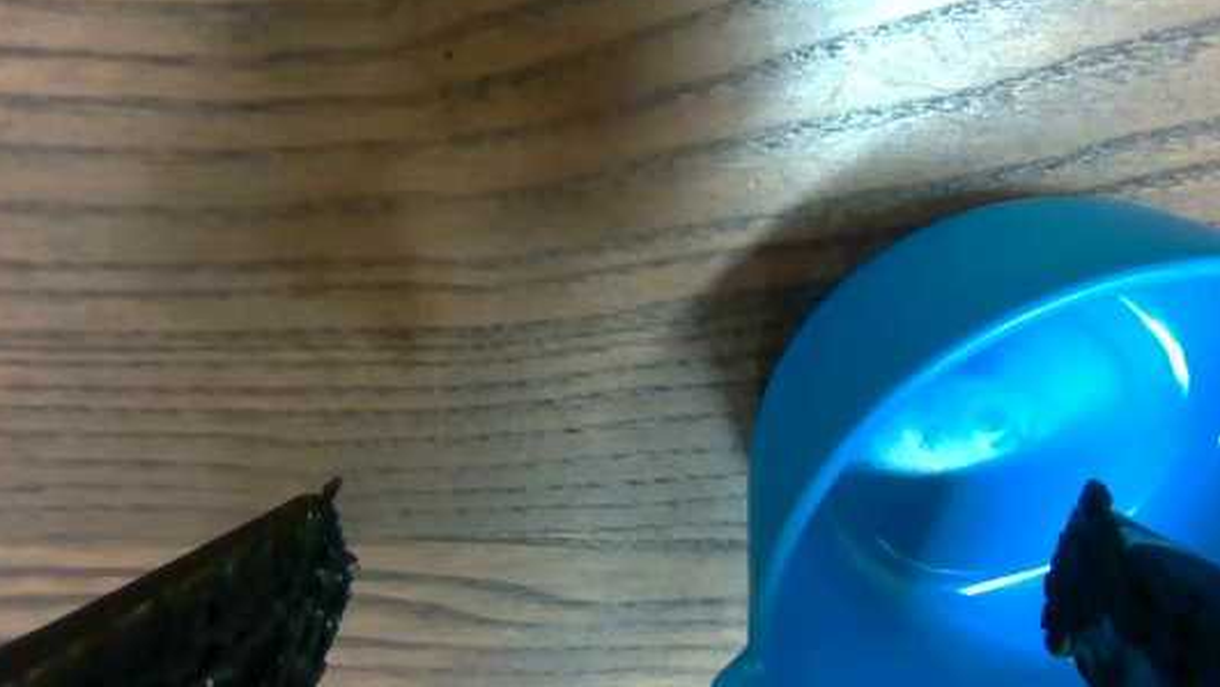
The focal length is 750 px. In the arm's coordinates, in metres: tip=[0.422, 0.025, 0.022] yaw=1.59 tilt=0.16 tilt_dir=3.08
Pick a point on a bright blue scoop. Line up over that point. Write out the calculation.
Bright blue scoop: pixel (1074, 341)
Going straight down, the gripper lands at: (705, 433)
Error right in the picture ≈ 0.056 m
Error up in the picture ≈ 0.017 m
Picture right, in the arm's axes = (cos(yaw), sin(yaw)) = (cos(1.59), sin(1.59)) = (-0.019, 1.000)
Picture up, in the arm's axes = (-sin(yaw), cos(yaw)) = (-1.000, -0.019)
Move = error right * picture right + error up * picture up = 0.056 * (-0.019, 1.000) + 0.017 * (-1.000, -0.019) = (-0.018, 0.056) m
New position = tip + move = (0.422, 0.025) + (-0.018, 0.056) = (0.404, 0.081) m
Distance to move = sqrt((-0.018)^2 + 0.056^2) = 0.059 m
Lined up before moving (within 0.02 m)? 0.059 >= 0.02, so no
